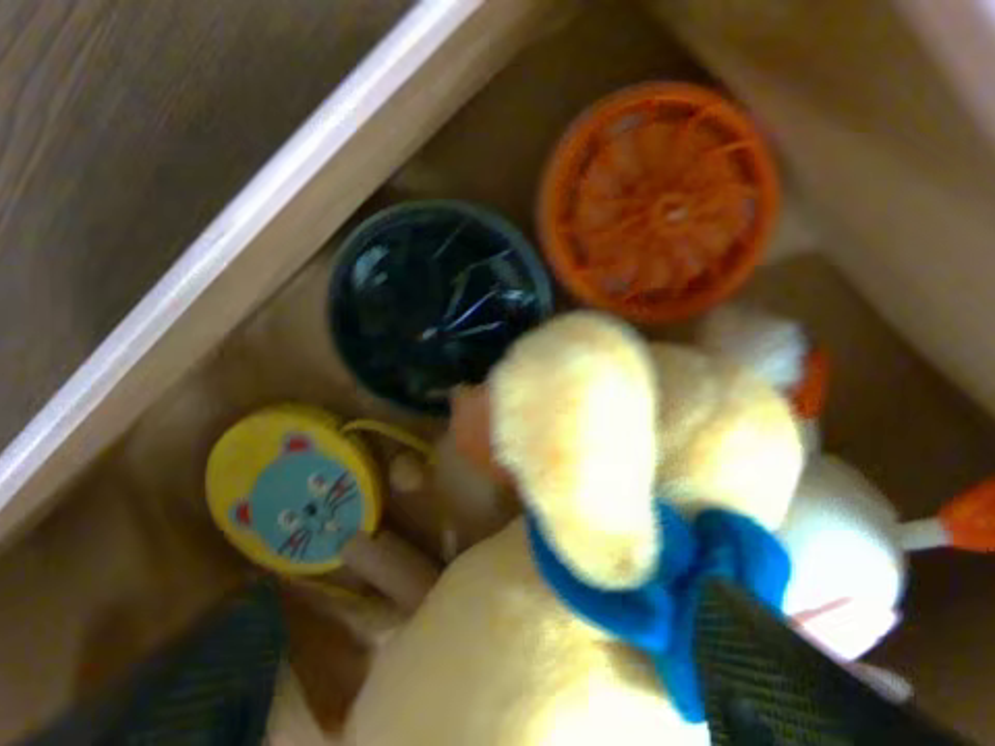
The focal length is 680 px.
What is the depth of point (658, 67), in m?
0.157
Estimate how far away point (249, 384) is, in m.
0.186
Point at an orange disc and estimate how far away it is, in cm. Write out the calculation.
Position in the image: (662, 183)
Edge pixels: (552, 162), (766, 240)
Size in pixels = √((766 - 552)² + (240 - 162)²) = 228 px
Real size ≈ 5.0 cm
Distance from the camera = focal length × real size / size in pixels = 680 × 5.0 / 228 = 14.9 cm
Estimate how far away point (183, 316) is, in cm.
8.2
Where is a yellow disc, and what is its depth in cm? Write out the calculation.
Position in the image: (293, 483)
Edge pixels: (232, 429), (344, 542)
Size in pixels = √((344 - 232)² + (542 - 429)²) = 159 px
Real size ≈ 4.4 cm
Distance from the camera = focal length × real size / size in pixels = 680 × 4.4 / 159 = 18.8 cm
